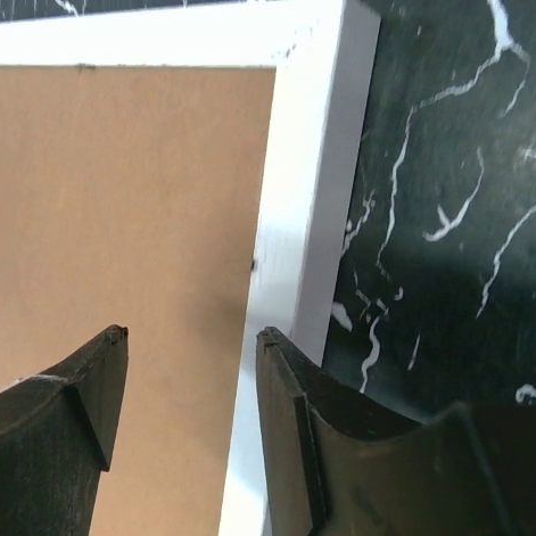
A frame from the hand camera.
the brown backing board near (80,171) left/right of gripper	Left
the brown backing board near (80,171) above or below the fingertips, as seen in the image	Above
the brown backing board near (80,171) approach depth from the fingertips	0.090 metres
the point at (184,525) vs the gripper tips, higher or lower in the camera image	Lower
